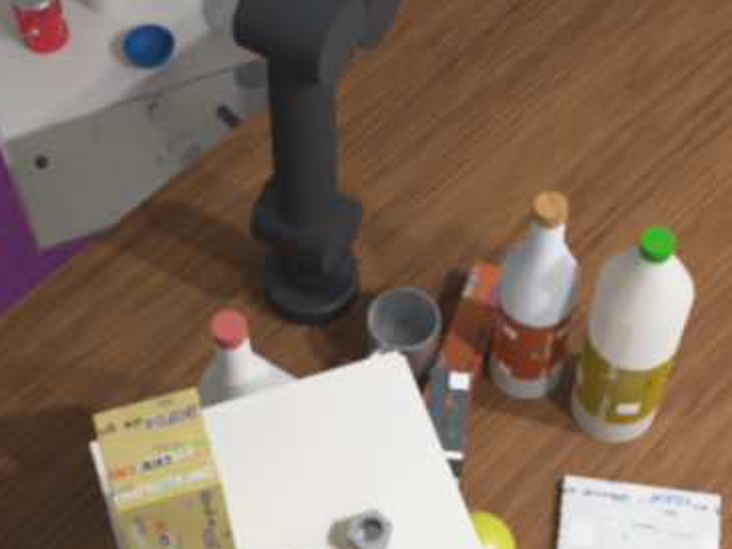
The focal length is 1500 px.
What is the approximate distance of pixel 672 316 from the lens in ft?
4.470

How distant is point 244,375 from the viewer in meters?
1.337

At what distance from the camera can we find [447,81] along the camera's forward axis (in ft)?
5.981

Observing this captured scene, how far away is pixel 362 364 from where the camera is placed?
1.269 m

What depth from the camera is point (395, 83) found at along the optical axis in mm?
1822

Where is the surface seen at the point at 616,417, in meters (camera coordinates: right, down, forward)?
(0.253, 0.144, 1.512)

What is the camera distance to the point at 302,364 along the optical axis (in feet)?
5.292

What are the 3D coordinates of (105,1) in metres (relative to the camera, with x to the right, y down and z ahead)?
(-0.417, -0.438, 2.412)

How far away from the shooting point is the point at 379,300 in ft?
5.147

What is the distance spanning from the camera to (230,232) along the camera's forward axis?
1707mm

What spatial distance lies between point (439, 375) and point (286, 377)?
22.6 cm

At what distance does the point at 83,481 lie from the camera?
1.542 meters

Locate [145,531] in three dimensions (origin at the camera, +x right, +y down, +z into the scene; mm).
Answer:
(-153, 179, 1036)
